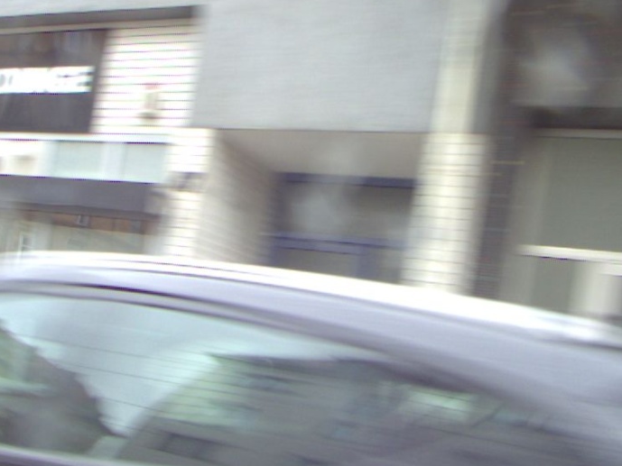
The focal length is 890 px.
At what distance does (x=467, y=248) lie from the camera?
6.70 m

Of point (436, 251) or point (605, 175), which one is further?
point (605, 175)

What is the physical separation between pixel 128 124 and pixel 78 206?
958 mm

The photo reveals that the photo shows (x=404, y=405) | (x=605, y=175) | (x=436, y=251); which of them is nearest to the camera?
(x=404, y=405)

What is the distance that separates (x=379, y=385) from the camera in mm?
1767

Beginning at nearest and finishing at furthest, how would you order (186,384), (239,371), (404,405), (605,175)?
(404,405) → (186,384) → (239,371) → (605,175)

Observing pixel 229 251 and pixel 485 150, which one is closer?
pixel 485 150

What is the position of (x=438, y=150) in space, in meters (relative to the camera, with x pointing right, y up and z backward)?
(0.92, 0.56, -6.73)

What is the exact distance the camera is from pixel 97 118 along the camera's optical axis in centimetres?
862

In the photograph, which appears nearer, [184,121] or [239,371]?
[239,371]

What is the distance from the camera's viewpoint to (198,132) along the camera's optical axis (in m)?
7.79

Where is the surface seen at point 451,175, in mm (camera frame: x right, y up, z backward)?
(996, 383, -6554)

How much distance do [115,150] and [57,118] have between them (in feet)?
2.73

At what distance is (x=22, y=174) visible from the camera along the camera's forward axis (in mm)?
9019

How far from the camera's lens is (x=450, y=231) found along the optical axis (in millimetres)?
6596

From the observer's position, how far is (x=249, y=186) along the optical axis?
8.34 m

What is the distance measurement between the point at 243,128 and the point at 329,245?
4.79 feet

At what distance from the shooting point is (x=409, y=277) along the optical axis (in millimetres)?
7987

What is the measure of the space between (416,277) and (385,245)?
1.55 meters

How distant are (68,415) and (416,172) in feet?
15.9

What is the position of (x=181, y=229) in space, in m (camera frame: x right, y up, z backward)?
(-1.12, 0.03, -7.65)

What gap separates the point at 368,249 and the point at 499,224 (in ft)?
5.77

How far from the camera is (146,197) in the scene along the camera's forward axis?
762cm
